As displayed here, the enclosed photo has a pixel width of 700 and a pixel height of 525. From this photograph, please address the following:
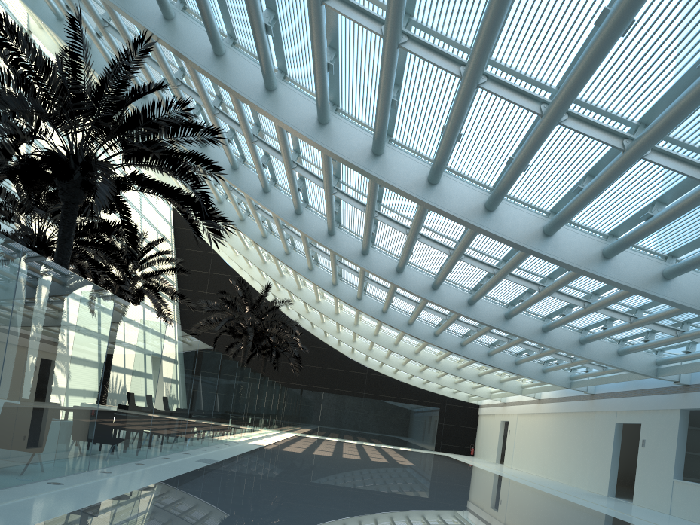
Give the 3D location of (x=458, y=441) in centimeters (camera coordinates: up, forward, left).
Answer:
(-1091, 3928, -671)

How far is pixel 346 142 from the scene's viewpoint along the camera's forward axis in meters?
10.5

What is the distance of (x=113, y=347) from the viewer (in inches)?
392

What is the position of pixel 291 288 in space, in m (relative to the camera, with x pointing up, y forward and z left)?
(-1.12, 28.53, 2.50)

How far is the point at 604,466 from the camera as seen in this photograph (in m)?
19.6

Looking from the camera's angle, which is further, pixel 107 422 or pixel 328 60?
pixel 107 422

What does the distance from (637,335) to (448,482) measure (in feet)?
19.7

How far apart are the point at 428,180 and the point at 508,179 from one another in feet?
5.25

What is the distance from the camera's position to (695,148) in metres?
7.37

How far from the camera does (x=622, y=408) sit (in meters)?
19.1

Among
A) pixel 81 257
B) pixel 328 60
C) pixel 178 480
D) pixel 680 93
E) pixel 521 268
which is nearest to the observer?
pixel 680 93

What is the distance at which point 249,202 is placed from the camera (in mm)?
19223

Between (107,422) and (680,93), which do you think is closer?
(680,93)

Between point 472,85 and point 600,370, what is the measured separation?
1416 centimetres

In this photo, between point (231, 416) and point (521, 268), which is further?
point (231, 416)

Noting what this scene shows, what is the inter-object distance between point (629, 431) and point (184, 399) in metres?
21.4

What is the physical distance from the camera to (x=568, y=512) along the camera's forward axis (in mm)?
13034

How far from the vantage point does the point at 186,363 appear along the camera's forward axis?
14432 mm

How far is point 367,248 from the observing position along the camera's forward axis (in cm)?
1580

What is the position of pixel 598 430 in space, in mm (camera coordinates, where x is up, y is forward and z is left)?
(-5380, 20636, -8057)

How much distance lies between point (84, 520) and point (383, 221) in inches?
345

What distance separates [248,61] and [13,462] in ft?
22.2

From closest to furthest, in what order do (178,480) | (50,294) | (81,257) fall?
(50,294), (178,480), (81,257)
